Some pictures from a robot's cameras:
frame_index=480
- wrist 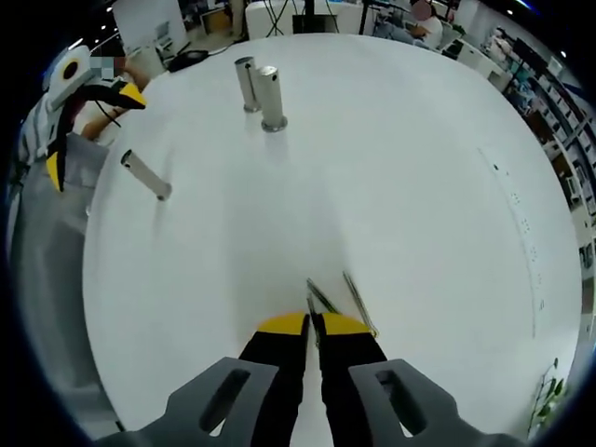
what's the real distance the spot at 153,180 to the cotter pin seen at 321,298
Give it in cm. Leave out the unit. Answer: 16.7
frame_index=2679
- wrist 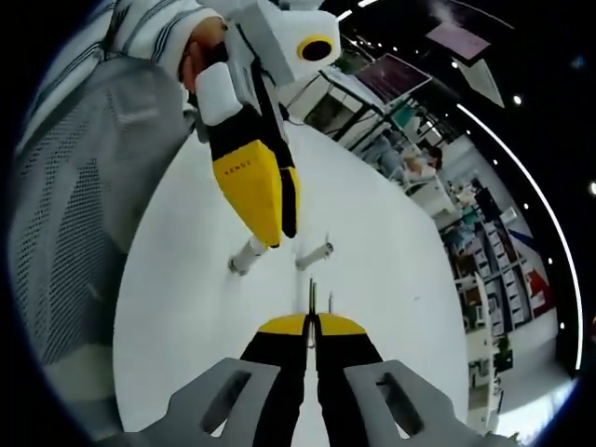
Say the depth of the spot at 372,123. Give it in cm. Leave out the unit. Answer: 174.9
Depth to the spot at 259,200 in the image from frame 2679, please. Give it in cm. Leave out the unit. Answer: 8.7
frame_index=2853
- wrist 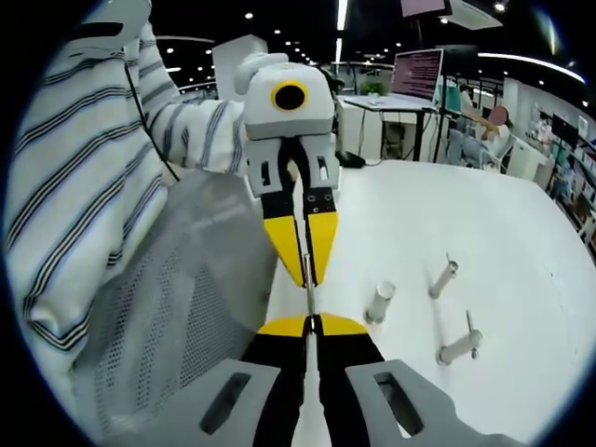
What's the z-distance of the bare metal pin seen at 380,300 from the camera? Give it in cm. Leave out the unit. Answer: 16.9
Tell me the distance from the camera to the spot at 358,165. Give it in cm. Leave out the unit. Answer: 50.5
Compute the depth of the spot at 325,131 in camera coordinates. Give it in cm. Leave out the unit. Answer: 16.0
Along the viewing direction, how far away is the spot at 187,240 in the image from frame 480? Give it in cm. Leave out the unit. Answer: 13.8
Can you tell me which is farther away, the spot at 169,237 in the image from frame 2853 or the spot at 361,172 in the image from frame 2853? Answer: spot at 361,172 in the image from frame 2853
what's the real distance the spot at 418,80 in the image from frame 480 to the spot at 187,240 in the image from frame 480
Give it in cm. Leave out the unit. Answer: 41.3
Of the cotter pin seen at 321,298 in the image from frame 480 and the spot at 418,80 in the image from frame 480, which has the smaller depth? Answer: cotter pin seen at 321,298 in the image from frame 480
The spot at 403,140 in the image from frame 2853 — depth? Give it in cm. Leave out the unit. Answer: 196.0
